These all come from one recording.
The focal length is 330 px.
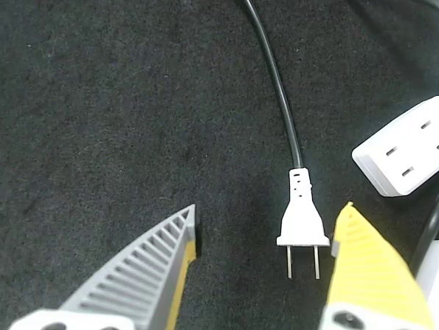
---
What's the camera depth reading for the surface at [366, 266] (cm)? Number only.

9.1

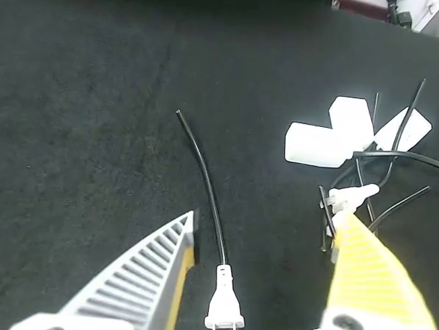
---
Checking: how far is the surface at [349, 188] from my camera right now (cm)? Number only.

28.1

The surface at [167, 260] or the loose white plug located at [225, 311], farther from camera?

loose white plug located at [225, 311]

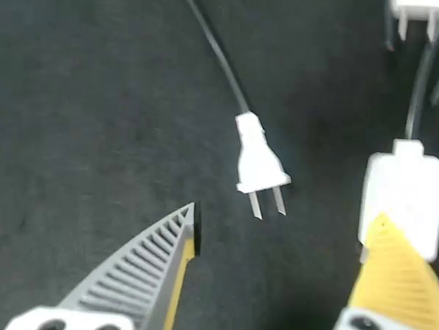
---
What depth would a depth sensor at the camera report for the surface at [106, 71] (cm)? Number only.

17.7

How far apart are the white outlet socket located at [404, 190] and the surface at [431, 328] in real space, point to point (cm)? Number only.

9.8

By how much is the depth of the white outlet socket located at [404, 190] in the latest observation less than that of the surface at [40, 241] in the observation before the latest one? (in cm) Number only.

6.3

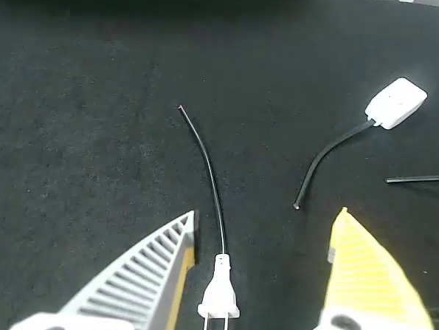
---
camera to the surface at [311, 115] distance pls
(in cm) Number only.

29.3

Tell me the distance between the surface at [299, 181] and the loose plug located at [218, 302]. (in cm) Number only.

11.1

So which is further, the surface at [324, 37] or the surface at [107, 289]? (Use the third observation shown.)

surface at [324, 37]

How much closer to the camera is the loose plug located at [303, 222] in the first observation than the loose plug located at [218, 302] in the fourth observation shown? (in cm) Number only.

4.1

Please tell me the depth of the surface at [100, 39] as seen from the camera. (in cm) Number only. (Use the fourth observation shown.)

32.1

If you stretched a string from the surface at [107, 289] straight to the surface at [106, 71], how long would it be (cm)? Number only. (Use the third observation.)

12.4

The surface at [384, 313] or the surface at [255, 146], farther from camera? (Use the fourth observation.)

surface at [255, 146]

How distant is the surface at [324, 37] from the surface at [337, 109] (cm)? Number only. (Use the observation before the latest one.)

3.7

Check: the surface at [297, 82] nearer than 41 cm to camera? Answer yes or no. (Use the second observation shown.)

Yes

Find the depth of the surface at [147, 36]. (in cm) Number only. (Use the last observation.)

32.6

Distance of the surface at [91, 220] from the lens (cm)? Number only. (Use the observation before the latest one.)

18.7

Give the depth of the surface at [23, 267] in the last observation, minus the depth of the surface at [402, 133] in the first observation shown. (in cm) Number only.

5.6

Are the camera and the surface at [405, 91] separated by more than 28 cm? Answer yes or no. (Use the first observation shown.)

No

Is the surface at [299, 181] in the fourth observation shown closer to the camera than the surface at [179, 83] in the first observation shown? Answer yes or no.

No

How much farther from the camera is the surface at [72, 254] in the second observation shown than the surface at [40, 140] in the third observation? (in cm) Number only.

3.9

